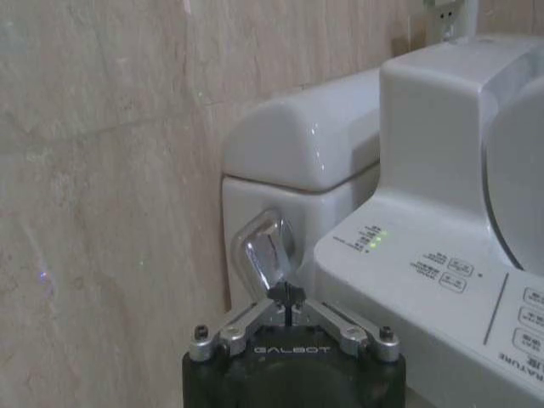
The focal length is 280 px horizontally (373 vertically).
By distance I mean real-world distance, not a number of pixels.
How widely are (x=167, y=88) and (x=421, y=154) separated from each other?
0.758ft

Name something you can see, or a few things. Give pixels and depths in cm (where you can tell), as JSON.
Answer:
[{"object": "chrome flush lever", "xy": [265, 250]}, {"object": "button panel", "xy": [442, 307], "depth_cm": 15.8}, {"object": "tank", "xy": [297, 141], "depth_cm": 25.6}]

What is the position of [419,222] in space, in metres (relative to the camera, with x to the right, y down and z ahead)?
(0.119, 0.008, 0.218)

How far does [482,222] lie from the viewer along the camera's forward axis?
20.2 cm

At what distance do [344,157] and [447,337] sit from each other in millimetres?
153

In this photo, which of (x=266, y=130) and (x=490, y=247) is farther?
(x=266, y=130)

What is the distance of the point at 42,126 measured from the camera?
202mm

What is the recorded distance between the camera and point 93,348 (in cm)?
23.8

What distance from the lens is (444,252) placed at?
0.192m

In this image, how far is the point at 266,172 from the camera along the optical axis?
0.921 ft

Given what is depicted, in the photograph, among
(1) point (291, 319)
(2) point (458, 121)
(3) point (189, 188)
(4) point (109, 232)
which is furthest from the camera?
(3) point (189, 188)

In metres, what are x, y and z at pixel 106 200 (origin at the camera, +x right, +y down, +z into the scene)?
(-0.141, -0.006, 0.235)

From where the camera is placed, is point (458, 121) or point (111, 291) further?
point (111, 291)

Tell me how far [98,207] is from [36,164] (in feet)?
0.152

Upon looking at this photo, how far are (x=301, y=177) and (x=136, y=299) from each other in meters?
0.176

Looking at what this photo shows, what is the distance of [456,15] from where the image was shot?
24.93 inches

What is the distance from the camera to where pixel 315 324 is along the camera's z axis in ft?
0.502

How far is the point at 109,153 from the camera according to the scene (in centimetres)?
23.3
